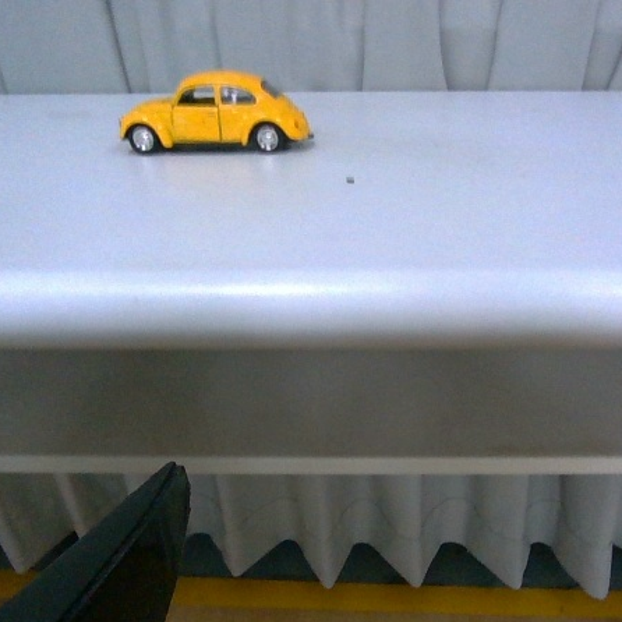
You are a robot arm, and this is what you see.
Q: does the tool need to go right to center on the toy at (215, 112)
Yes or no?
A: no
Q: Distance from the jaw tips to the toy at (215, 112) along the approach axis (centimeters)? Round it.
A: 32 centimeters
